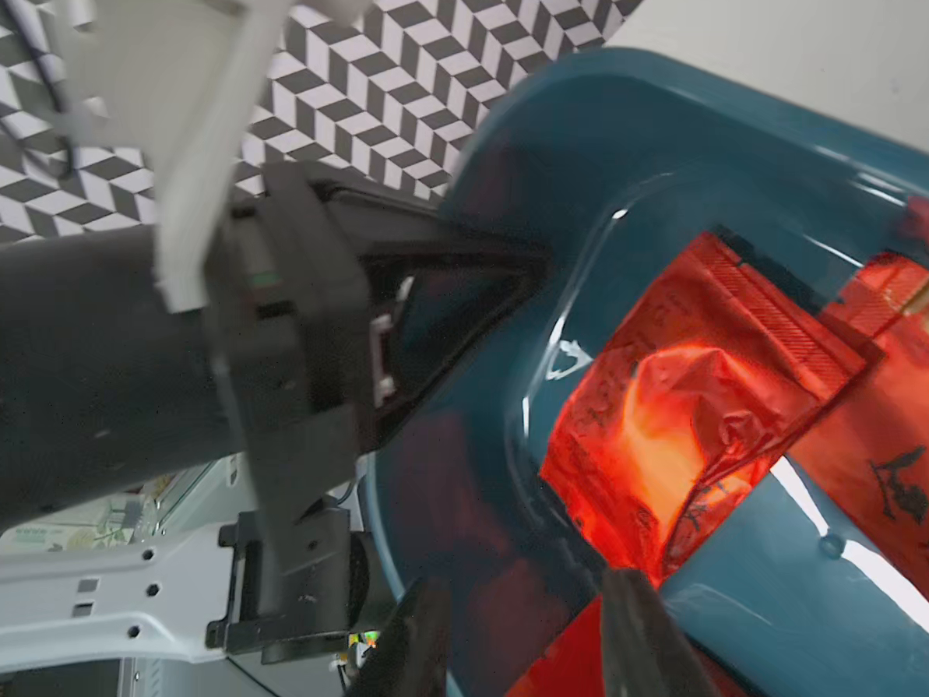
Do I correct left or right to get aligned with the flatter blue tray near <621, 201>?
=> right
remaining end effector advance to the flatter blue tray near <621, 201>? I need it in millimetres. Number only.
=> 110
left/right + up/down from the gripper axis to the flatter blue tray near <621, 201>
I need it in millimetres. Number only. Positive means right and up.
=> (43, 33)
